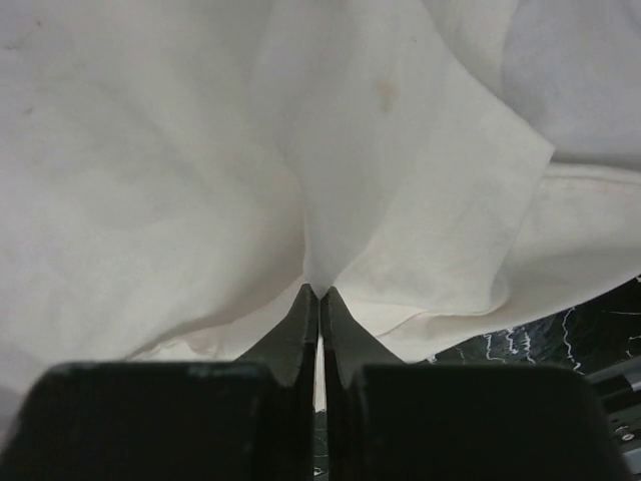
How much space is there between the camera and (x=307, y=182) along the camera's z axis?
0.178 meters

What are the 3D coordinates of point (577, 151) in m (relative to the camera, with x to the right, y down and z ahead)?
(0.120, -0.044, 0.184)

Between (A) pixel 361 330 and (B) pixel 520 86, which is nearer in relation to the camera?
(A) pixel 361 330

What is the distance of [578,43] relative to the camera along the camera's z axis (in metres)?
0.155

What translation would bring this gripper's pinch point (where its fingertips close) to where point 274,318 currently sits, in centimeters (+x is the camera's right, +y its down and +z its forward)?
(-2.6, 2.2, 7.2)

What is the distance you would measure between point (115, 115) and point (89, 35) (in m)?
0.029

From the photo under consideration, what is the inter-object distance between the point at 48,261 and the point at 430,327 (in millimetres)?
200

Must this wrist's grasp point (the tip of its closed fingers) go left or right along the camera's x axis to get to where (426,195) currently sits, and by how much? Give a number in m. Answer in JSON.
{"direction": "right", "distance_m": 0.049}

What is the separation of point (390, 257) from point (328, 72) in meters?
0.090

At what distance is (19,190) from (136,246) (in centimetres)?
5.3

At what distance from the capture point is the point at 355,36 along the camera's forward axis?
146 mm

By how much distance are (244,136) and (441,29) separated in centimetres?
8.8

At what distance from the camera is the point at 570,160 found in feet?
0.615

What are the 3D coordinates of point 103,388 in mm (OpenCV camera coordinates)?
(-19, 12, 33)

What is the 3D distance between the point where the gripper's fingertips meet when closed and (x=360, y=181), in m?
0.058

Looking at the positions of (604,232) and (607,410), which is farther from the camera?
(607,410)

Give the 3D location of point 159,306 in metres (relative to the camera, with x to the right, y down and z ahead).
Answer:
(-0.092, 0.034, 0.218)

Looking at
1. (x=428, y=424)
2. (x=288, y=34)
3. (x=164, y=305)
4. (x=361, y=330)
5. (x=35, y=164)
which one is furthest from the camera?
(x=164, y=305)

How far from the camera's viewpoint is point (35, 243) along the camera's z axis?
18.8 cm

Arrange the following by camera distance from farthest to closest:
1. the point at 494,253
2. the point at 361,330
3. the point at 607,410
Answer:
the point at 607,410 → the point at 494,253 → the point at 361,330

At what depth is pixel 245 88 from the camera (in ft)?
0.509

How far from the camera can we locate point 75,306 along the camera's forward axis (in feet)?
0.699

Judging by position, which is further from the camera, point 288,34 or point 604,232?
point 604,232

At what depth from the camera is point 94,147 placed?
16.3cm

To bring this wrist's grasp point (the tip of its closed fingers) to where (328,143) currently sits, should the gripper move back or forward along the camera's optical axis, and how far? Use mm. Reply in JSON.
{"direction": "forward", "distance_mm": 20}

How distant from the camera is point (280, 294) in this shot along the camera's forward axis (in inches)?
8.69

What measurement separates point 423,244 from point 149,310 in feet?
0.504
